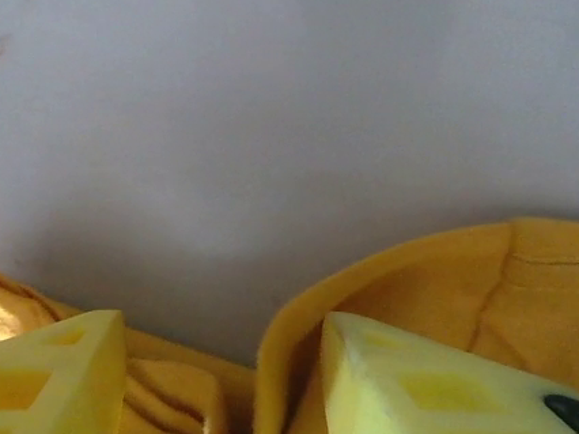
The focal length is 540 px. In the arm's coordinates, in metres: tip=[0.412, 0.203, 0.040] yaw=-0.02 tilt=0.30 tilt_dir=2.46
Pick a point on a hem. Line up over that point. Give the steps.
Hem: at (275, 363)
Where the gripper would land: (249, 270)
Gap right in the image ≈ 0.009 m
Gap up in the image ≈ -0.006 m
Image right, in the arm's axes = (cos(yaw), sin(yaw)) = (cos(-0.02), sin(-0.02)) = (1.000, -0.020)
Image up, in the arm's axes = (-sin(yaw), cos(yaw)) = (0.020, 1.000)
Move = gap right × image right + gap up × image up = 0.009 × (1.000, -0.020) + (-0.006) × (0.020, 1.000) = (0.009, -0.006) m
Goal = tip + move = (0.412, 0.203) + (0.009, -0.006) = (0.421, 0.197) m
Length of the move = √(0.009² + (-0.006)²) = 0.011 m
Lined up before the move (within 0.02 m)? 0.011 < 0.02, so yes
